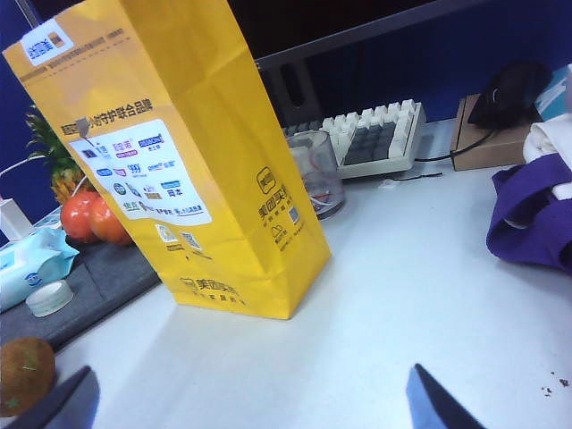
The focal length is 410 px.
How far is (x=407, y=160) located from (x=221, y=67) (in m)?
0.277

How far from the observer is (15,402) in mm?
354

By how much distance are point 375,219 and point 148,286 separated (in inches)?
11.02

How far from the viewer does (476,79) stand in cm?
59.8

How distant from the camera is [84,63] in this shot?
0.277 metres

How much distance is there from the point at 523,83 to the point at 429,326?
0.342m

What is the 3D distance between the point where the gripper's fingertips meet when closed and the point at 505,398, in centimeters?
21.1

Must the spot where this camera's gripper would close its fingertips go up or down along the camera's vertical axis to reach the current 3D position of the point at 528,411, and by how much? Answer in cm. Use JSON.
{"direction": "down", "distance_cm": 7.5}

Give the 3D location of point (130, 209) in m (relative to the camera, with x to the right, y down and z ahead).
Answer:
(-0.146, -0.003, 0.372)

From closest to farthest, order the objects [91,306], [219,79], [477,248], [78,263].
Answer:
[219,79] → [477,248] → [91,306] → [78,263]

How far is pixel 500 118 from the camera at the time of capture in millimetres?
479

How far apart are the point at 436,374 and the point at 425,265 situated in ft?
0.373

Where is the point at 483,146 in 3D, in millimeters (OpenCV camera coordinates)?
(217, -76, 462)

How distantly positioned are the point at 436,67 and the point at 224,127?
437 millimetres

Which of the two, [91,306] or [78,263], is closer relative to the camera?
[91,306]

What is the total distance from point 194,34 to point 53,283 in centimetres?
37.3

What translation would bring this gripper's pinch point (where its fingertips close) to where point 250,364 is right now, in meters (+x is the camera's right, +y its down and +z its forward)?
(-0.024, 0.086, 0.238)

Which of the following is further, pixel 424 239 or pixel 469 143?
pixel 469 143

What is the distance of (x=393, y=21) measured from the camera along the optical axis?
44.5 centimetres

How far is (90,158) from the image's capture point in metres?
0.348

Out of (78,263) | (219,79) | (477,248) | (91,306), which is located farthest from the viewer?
(78,263)

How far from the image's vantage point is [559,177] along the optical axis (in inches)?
11.54

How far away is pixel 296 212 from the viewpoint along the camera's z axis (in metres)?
0.372

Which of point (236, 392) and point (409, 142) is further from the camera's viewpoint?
point (409, 142)

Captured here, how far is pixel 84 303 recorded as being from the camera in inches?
18.48

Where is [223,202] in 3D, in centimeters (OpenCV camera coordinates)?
(-5.0, -0.8, 30.4)

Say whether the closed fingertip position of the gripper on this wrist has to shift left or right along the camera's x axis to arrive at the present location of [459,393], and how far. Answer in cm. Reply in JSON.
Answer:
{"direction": "right", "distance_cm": 11.3}
